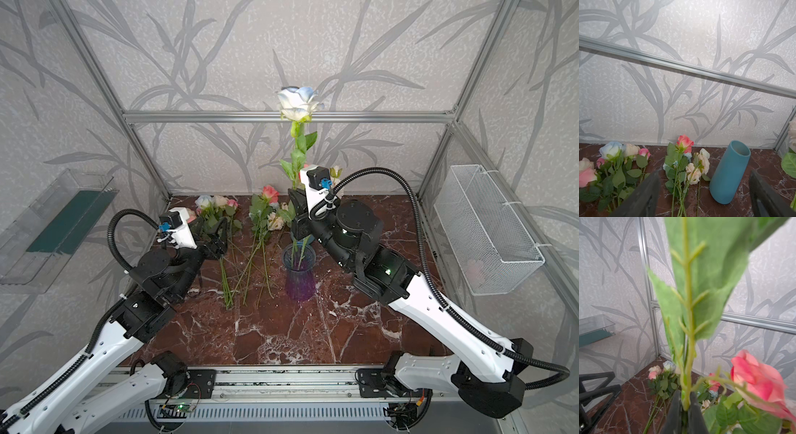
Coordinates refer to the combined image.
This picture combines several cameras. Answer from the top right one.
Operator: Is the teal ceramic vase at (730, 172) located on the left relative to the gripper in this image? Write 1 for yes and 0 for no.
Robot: 0
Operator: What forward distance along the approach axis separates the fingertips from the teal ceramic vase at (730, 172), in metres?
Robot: 0.205 metres
